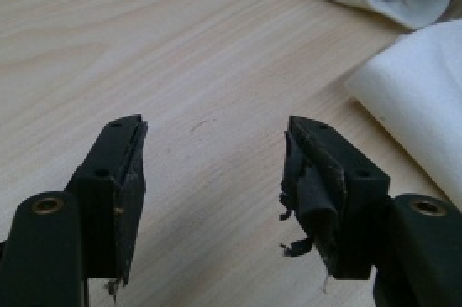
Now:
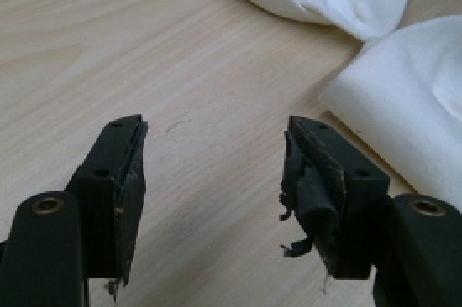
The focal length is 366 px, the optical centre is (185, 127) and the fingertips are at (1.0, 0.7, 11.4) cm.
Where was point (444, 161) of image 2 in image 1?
out of view
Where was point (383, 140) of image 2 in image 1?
[406, 128]
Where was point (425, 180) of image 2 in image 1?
[445, 171]
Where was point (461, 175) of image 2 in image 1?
out of view
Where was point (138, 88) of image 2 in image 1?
[165, 84]
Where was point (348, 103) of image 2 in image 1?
[375, 89]
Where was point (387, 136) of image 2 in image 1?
[410, 125]
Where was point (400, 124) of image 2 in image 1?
[425, 114]
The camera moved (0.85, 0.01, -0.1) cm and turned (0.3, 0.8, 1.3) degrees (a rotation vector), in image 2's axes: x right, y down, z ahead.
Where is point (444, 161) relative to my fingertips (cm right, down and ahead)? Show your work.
Same point in image 1: out of view, so can't triangulate
Depth ≈ 13.7 cm
Right of the camera = (x − centre x) × depth ÷ focal length = (444 − 185) × 13.7 ÷ 366 = 9.7 cm
Down from the camera = (y − centre y) × depth ÷ focal length = (161 − 127) × 13.7 ÷ 366 = 1.3 cm
From the fingertips = (right, down, depth) − fingertips = (9.7, 1.3, 13.7) − (1.0, 0.7, 11.4) = (8.7, 0.6, 2.3) cm
Between the fingers? no
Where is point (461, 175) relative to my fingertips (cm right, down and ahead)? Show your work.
Same point in image 1: out of view, so can't triangulate
Depth ≈ 13.5 cm
Right of the camera = (x − centre x) × depth ÷ focal length = (461 − 185) × 13.5 ÷ 366 = 10.2 cm
Down from the camera = (y − centre y) × depth ÷ focal length = (175 − 127) × 13.5 ÷ 366 = 1.8 cm
From the fingertips = (right, down, depth) − fingertips = (10.2, 1.8, 13.5) − (1.0, 0.7, 11.4) = (9.2, 1.1, 2.1) cm
Between the fingers? no
